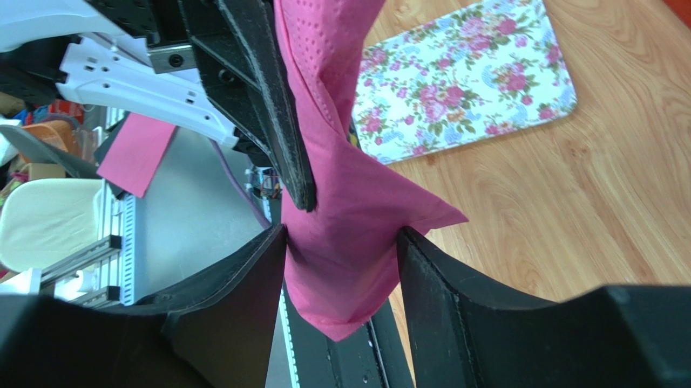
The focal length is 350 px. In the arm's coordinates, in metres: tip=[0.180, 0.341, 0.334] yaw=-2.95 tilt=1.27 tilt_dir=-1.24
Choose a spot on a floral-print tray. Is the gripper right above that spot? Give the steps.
Floral-print tray: at (464, 82)
Going straight down, the gripper lands at: (339, 232)
Gap right in the picture ≈ 0.049 m
Gap up in the picture ≈ 0.281 m
Picture right, in the arm's axes = (cos(yaw), sin(yaw)) = (cos(-2.95), sin(-2.95)) = (-0.982, -0.190)
Picture up, in the arm's axes = (-sin(yaw), cos(yaw)) = (0.190, -0.982)
Move = gap right × picture right + gap up × picture up = 0.049 × (-0.982, -0.190) + 0.281 × (0.190, -0.982) = (0.005, -0.285) m
Target = tip + move = (0.180, 0.341) + (0.005, -0.285) = (0.185, 0.056) m
Length of the move = √(0.005² + (-0.285)²) = 0.285 m
Lined up (within 0.02 m)? 0.285 ≥ 0.02, so no
